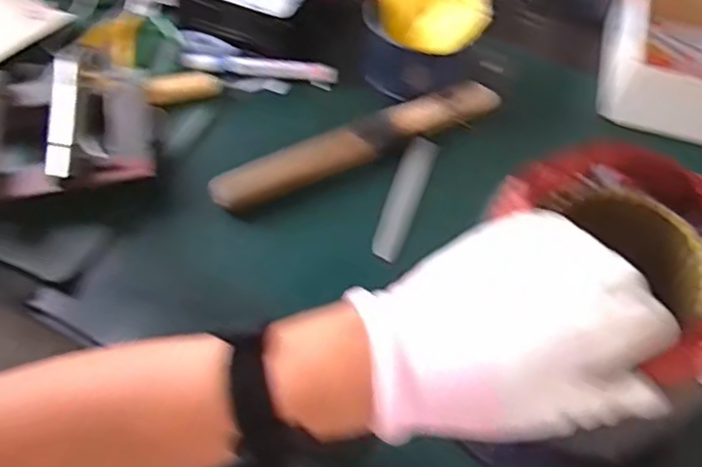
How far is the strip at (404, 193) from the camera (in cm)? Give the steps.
Opposite edges: (426, 139), (379, 260)
Actual span ≈ 11.5 cm
Span in pixels = √((426 - 379)² + (260 - 139)²) = 130 px
Focal length ≈ 650 px
Distance = focal length · actual span / span in pixels = 650 · 11.5 / 130 = 57.5 cm
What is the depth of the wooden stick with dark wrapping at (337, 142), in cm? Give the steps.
Opposite edges: (213, 202), (490, 90)
Actual span ≈ 27.3 cm
Span in pixels = √((490 - 213)² + (202 - 90)²) = 299 px
Distance = focal length · actual span / span in pixels = 650 · 27.3 / 299 = 59.3 cm
